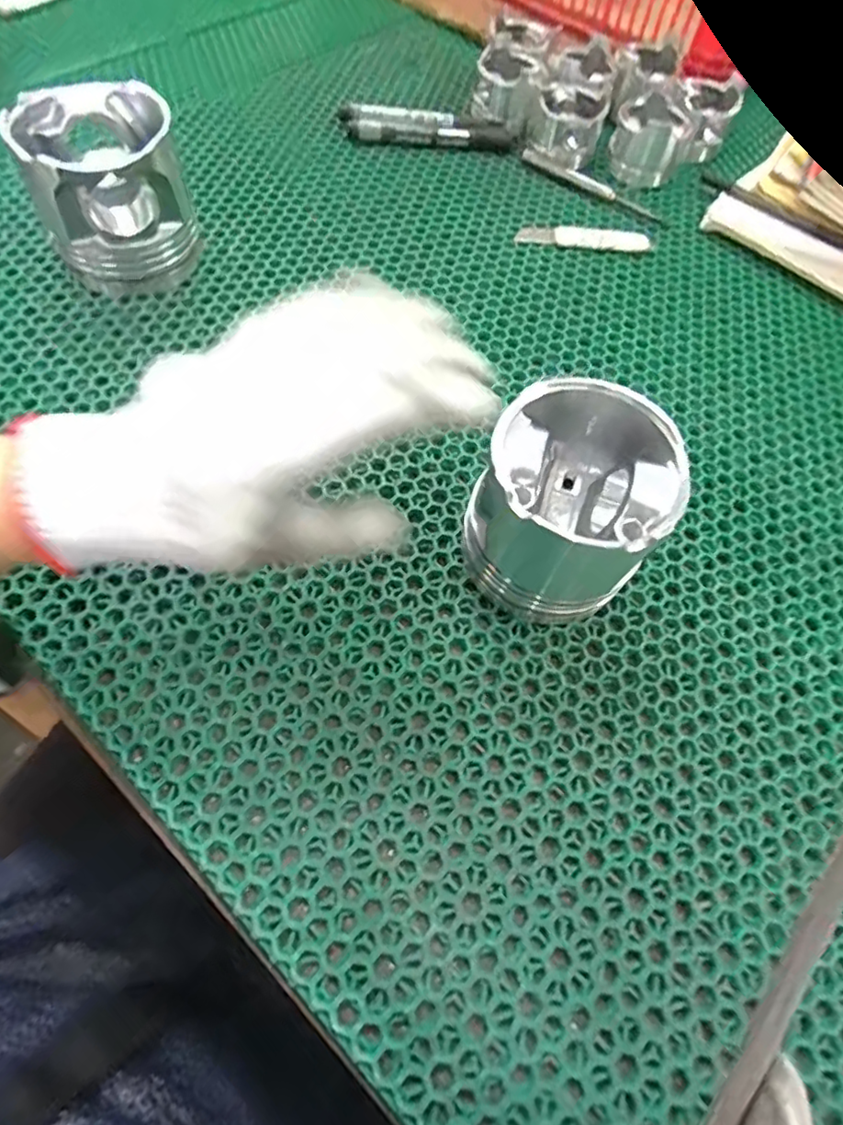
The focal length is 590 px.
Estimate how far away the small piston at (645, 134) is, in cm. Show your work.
Edge pixels: (649, 89), (649, 190)
Physical size ≈ 8.8 cm
Size in pixels = 190 - 89 = 101 px
Distance = focal length * physical size / size in pixels = 590 * 8.8 / 101 = 51.4 cm
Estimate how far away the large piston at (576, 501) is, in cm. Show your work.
Edge pixels: (576, 378), (576, 620)
Physical size ≈ 12.6 cm
Size in pixels = 620 - 378 = 242 px
Distance = focal length * physical size / size in pixels = 590 * 12.6 / 242 = 30.7 cm
